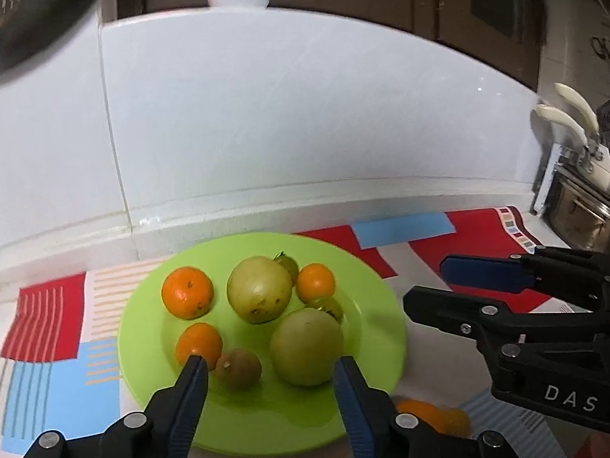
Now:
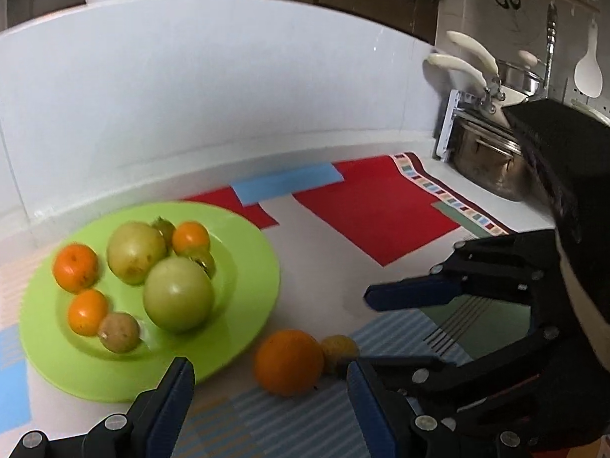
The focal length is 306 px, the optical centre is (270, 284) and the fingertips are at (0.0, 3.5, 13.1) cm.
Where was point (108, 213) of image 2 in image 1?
[222, 236]
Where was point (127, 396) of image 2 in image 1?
[228, 448]
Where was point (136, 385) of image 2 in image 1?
[239, 435]
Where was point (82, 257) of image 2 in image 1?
[198, 284]
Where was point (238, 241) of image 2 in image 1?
[363, 291]
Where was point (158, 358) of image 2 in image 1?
[269, 411]
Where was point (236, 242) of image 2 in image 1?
[361, 292]
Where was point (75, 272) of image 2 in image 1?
[189, 299]
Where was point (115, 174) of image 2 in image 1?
[234, 195]
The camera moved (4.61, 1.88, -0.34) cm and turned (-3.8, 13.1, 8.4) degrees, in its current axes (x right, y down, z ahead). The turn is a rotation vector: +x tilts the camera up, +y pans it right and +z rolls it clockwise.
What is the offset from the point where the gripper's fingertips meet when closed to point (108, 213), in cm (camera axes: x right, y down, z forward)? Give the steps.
Match in image 1: (222, 236)
Lens distortion: too large to triangulate
Estimated depth: about 28.8 cm
Right of the camera: about -17.3 cm
Down from the camera: about -7.5 cm
From the fingertips = (right, down, depth) - fingertips = (-17.3, -7.5, 28.8) - (0.0, 3.5, 13.1) = (-17.3, -11.0, 15.7) cm
Between the fingers? no
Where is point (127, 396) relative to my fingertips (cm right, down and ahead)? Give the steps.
Match in image 1: (228, 448)
Lens distortion: too large to triangulate
Estimated depth: about 15.1 cm
Right of the camera: about -8.1 cm
Down from the camera: about 6.3 cm
From the fingertips = (right, down, depth) - fingertips = (-8.1, 6.3, 15.1) - (0.0, 3.5, 13.1) = (-8.1, 2.8, 2.0) cm
Between the fingers? no
